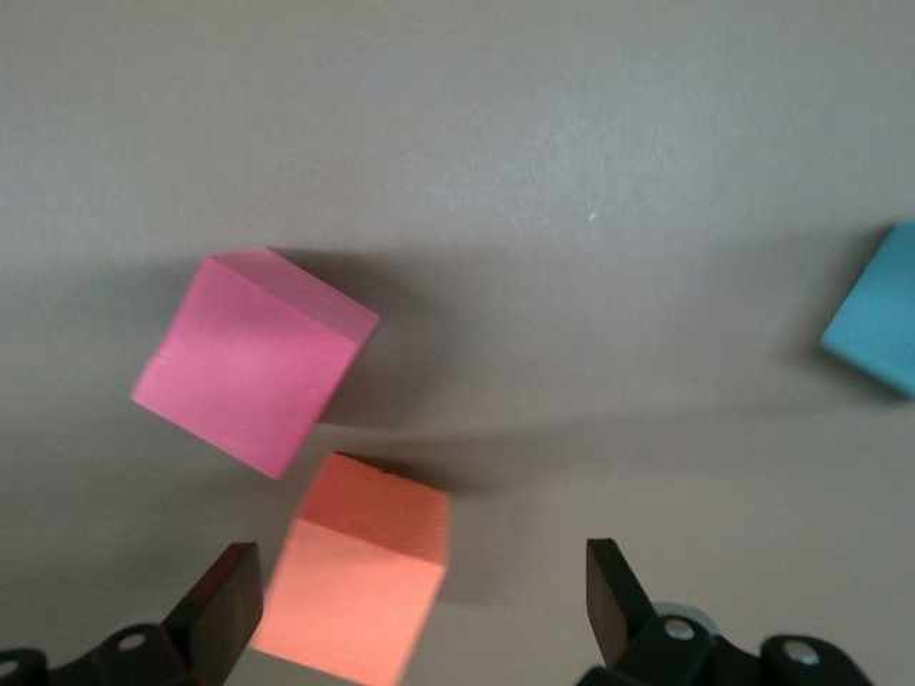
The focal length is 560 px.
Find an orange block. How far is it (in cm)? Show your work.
Pixel: (359, 586)
Edge pixels: (285, 547), (433, 601)
Span in the image = sqrt((433 - 285)^2 + (601 - 547)^2) = 158 px
Real span: about 6.1 cm
Depth = focal length * real span / span in the image = 560 * 6.1 / 158 = 21.6 cm
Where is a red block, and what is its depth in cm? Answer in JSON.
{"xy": [253, 359], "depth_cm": 19.2}
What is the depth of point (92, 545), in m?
0.271
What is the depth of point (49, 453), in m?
0.262
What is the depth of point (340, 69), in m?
0.226
